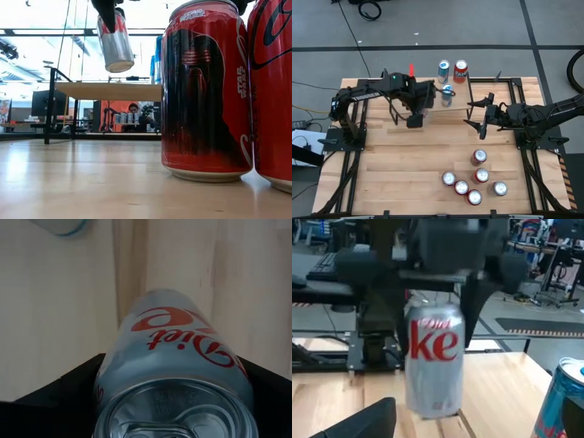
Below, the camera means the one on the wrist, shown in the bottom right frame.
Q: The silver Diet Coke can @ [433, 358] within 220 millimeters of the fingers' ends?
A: yes
